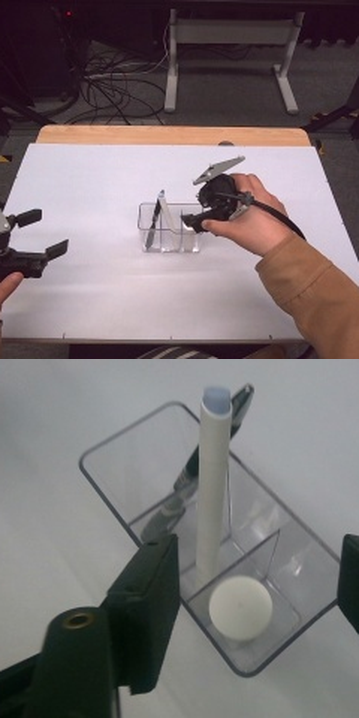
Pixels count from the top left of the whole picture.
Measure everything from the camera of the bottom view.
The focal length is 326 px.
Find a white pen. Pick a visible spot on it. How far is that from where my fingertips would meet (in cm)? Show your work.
Where the fingertips would meet: pixel (251, 557), depth ≈ 11.2 cm
White pen: pixel (213, 486), depth ≈ 14.7 cm
Forward = object depth - fingertip depth = 14.7 - 11.2 = 3.5 cm
Right of the fingertips ≈ -1.5 cm
Down from the fingertips ≈ -3.0 cm
Straight-line distance = √(forward² + right² + down²) = √(3.5² + (-1.5)² + (-3.0)²) = 4.8 cm
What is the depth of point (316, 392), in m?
0.31
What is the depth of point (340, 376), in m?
0.32
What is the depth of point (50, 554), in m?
0.25
